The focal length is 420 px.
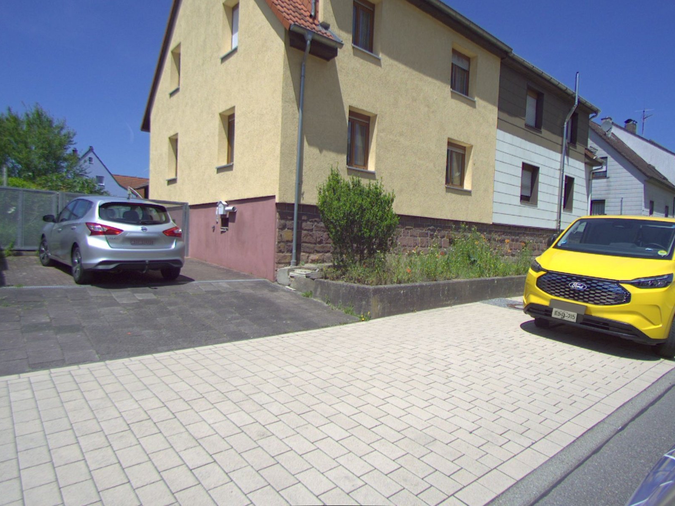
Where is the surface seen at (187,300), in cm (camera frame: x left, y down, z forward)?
(251, 75, 703)

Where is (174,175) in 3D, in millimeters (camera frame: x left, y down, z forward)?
(5634, -2585, 14482)

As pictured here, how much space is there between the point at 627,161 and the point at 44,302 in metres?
31.8

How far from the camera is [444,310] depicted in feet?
25.8

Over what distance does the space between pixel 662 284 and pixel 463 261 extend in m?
4.87

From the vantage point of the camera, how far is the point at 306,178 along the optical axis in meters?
9.39

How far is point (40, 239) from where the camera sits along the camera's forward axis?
10.5 metres

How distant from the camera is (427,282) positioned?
8.11 meters

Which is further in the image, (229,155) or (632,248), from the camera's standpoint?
(229,155)

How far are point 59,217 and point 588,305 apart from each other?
10.1 meters

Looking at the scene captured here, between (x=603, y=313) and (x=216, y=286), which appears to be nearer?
(x=603, y=313)

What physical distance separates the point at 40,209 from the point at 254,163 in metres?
5.62

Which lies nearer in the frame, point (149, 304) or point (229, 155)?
point (149, 304)

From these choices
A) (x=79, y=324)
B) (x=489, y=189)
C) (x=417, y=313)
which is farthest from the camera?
(x=489, y=189)

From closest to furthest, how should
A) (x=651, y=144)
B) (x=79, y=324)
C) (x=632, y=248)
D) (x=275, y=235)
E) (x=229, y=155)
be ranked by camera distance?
1. (x=79, y=324)
2. (x=632, y=248)
3. (x=275, y=235)
4. (x=229, y=155)
5. (x=651, y=144)

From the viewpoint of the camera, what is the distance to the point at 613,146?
27.6 meters

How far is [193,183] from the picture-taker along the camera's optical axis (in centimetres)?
1250

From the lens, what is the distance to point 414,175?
1169cm

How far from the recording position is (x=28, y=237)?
10.4 metres

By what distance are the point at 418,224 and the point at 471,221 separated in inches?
104

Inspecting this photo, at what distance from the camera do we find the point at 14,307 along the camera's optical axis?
567cm

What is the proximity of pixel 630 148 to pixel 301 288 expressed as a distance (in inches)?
1268

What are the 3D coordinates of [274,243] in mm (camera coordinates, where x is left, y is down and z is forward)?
(1358, -205, 9109)
